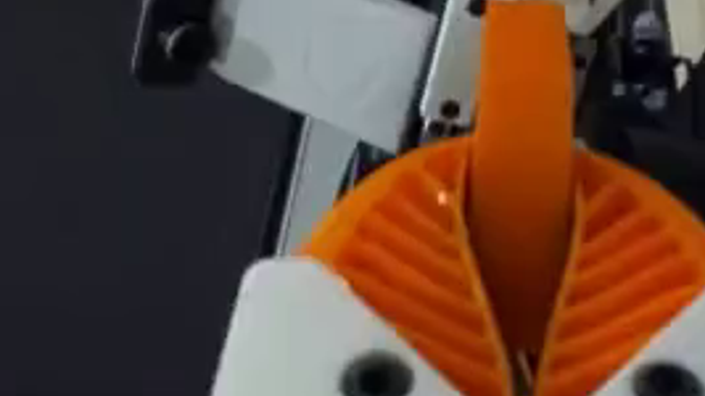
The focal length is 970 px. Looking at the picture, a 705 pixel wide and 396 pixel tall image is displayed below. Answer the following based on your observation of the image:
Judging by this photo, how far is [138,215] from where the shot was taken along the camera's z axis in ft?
7.593

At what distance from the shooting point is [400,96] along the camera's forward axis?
37.7 centimetres

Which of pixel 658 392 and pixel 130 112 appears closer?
pixel 658 392

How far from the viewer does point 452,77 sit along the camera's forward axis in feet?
1.138

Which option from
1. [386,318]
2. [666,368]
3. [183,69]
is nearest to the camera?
[666,368]

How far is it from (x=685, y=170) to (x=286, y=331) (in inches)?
15.23

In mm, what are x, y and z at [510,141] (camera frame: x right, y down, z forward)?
(29, -10, 176)

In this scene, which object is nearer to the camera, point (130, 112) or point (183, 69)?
point (183, 69)

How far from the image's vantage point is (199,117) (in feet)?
8.080

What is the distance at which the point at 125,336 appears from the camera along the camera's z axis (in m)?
2.163

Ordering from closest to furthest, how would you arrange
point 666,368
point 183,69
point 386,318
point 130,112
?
point 666,368 → point 386,318 → point 183,69 → point 130,112

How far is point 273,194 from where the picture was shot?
2368 mm

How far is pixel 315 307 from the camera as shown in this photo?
6.12 inches

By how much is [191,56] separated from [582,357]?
0.287 metres

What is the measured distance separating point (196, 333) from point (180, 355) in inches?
2.17

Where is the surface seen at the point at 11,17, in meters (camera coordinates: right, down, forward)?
(-0.858, -0.468, 2.582)

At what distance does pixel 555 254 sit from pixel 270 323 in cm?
5.4

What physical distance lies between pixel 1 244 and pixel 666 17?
1.877 m

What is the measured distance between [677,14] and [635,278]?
1.755ft

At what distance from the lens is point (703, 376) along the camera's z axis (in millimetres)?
135

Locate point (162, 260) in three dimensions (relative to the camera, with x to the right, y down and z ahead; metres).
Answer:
(-0.415, 0.134, 2.260)

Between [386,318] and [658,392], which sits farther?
[386,318]

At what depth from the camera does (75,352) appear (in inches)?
84.20
